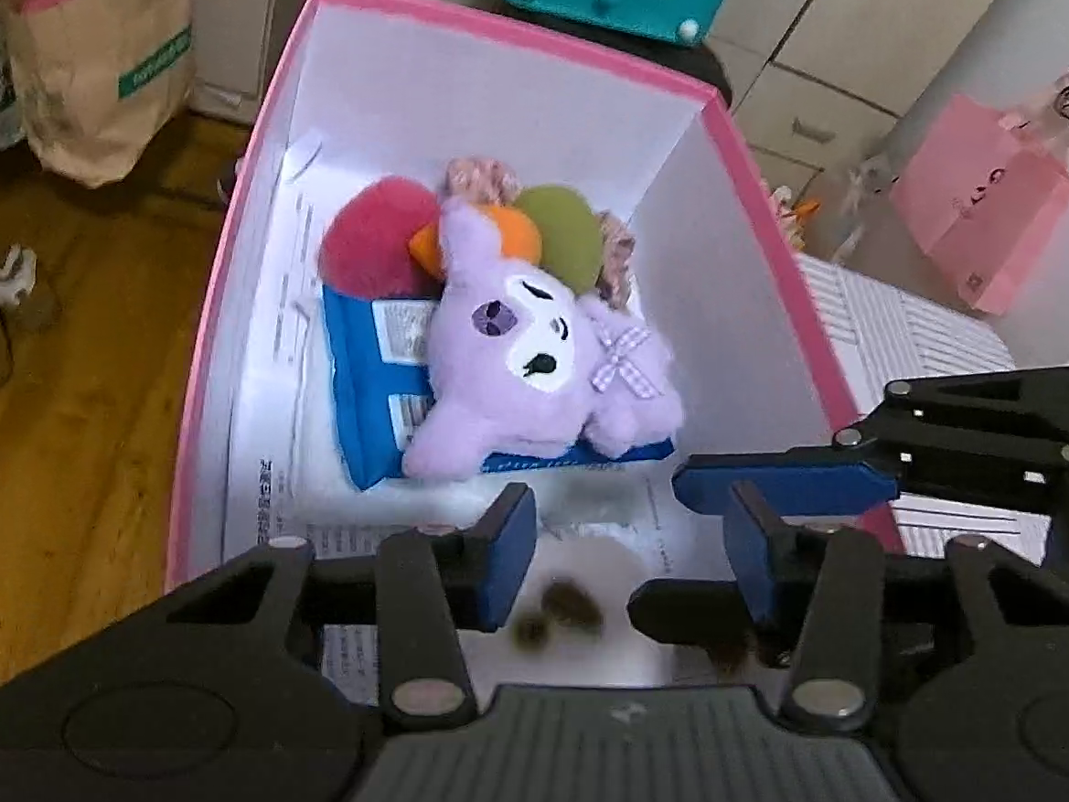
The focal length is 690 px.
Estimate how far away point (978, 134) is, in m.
1.002
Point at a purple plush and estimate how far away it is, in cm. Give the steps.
Location: (637, 405)
Endpoints: (629, 315), (634, 447)
Size in pixels = √((634 − 629)² + (447 − 315)²) = 132 px
Real size ≈ 5.2 cm
Depth = focal length × real size / size in pixels = 690 × 5.2 / 132 = 27.2 cm
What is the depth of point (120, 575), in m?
0.675
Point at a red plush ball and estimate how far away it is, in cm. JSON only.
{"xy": [368, 261], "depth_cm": 27.3}
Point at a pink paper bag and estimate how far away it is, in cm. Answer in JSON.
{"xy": [982, 195], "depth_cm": 99.2}
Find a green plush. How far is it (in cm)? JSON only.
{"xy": [571, 231], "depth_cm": 30.4}
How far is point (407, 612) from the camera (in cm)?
7.7
